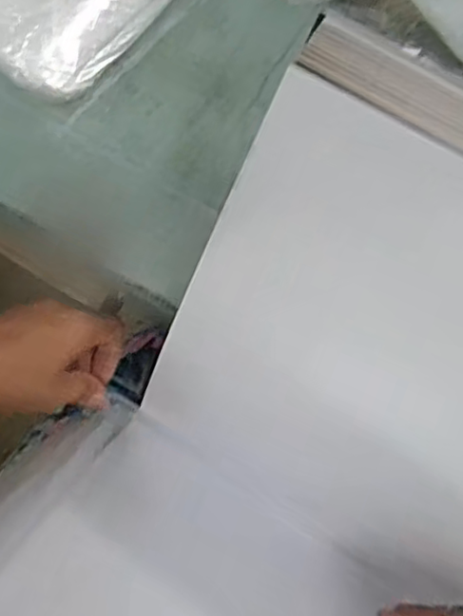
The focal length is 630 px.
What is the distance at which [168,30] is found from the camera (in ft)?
1.356

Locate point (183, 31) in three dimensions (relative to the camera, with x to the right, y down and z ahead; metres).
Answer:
(-0.033, -0.192, 0.414)

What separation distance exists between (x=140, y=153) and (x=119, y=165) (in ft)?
0.052

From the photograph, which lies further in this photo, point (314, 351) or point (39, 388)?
point (314, 351)

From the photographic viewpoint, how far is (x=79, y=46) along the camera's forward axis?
38.4cm

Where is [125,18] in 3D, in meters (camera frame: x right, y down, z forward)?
(-0.071, -0.193, 0.394)

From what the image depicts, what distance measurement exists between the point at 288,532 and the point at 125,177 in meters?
0.238

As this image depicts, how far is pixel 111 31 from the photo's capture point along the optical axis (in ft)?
1.286

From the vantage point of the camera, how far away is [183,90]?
0.404 meters

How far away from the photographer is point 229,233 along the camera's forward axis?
1.265ft

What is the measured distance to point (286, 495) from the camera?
40.9cm

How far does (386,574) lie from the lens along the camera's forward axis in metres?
0.396

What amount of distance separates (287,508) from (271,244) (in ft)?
0.528

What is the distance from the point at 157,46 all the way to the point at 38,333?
208 millimetres

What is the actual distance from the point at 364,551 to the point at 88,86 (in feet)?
1.082

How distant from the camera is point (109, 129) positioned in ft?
1.308

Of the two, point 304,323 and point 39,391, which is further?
point 304,323

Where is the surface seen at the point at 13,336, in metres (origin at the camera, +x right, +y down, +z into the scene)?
(-0.123, 0.015, 0.354)

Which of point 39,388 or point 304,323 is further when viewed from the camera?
point 304,323

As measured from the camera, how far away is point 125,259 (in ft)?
1.257

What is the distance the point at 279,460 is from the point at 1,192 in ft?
0.798
